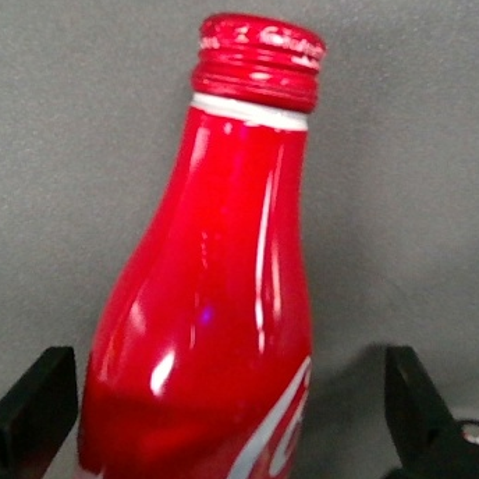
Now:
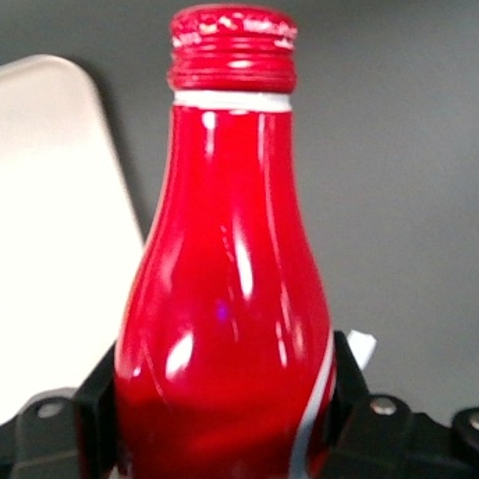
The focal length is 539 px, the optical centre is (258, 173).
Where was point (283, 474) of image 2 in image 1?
moved
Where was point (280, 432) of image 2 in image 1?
moved
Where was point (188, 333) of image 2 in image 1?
moved
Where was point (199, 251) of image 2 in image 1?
moved
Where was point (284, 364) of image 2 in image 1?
moved
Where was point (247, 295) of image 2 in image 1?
moved
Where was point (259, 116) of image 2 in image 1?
moved
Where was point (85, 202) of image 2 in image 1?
out of view
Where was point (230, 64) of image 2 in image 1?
moved
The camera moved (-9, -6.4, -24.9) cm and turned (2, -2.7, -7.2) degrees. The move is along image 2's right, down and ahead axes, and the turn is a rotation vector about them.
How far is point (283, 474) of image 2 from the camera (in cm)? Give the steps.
Match in image 1: it moved, so can't triangulate
Depth ≈ 11.7 cm
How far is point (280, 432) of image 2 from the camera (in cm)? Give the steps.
Match in image 1: it moved, so can't triangulate
Depth ≈ 11.5 cm
